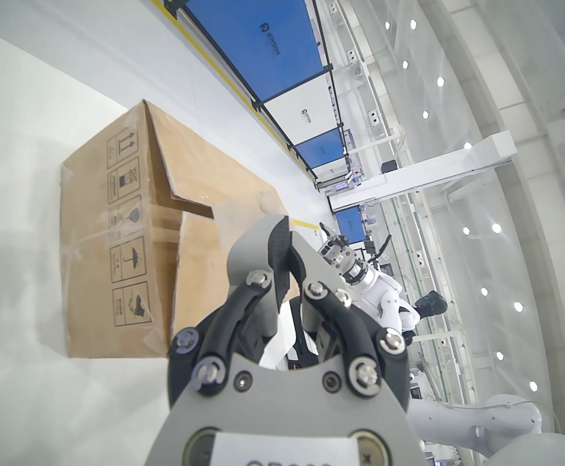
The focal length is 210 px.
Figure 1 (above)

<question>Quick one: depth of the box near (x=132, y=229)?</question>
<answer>18.1 cm</answer>
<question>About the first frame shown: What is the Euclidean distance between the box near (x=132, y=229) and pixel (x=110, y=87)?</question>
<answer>138.8 cm</answer>
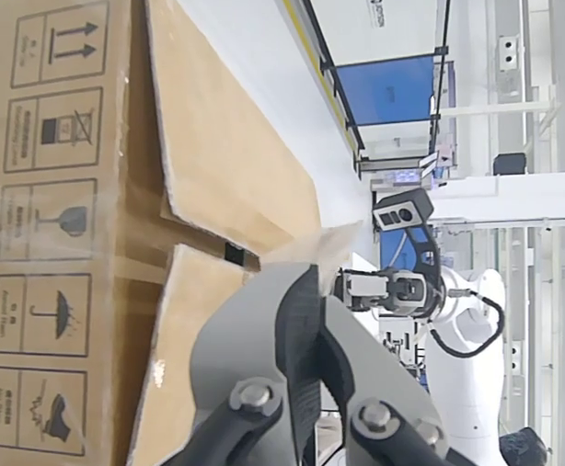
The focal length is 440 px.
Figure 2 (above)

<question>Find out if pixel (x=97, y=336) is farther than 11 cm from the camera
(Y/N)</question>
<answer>Y</answer>
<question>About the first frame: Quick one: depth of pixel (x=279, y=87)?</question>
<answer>278.0 cm</answer>
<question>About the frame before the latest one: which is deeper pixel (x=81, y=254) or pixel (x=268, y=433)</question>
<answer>Pixel (x=81, y=254)</answer>
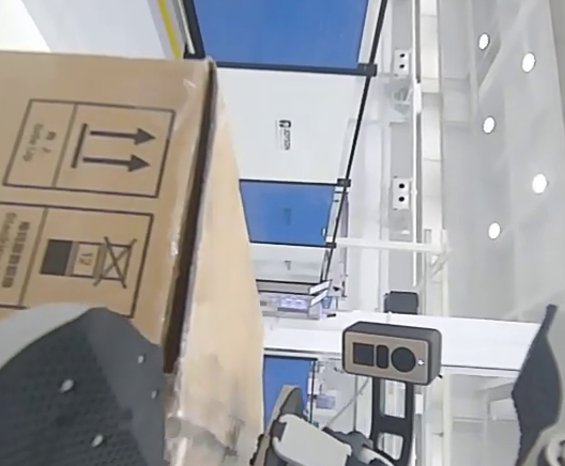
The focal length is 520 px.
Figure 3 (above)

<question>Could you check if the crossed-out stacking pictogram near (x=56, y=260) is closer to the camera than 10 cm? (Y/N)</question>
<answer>N</answer>
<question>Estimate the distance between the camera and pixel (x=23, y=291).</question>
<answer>14.2 cm</answer>
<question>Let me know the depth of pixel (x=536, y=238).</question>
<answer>583.7 cm</answer>
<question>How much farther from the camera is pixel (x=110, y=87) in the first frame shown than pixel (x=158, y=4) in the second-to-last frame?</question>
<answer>81.6 cm</answer>
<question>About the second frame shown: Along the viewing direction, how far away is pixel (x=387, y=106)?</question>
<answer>502.9 cm</answer>
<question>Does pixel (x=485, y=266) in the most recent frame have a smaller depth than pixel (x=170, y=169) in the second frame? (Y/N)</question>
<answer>N</answer>
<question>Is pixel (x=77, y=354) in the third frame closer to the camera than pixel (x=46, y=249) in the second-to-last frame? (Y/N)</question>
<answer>Y</answer>
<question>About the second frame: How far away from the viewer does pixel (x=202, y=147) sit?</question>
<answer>22.4 cm</answer>
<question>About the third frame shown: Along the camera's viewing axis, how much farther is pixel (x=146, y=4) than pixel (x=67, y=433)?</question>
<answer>242.1 cm</answer>
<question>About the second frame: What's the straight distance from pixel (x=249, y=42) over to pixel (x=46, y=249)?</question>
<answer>271.9 cm</answer>
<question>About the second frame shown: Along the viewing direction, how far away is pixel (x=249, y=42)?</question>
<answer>267.7 cm</answer>
